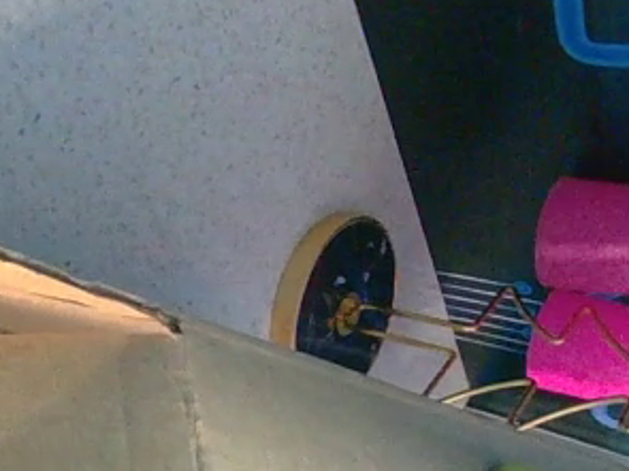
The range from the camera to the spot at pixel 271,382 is 17.3 centimetres.
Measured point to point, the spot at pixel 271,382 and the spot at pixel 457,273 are 67.7 centimetres apart.
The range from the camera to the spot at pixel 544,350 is 64.7 centimetres.
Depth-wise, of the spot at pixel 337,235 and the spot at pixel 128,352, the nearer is the spot at pixel 128,352.
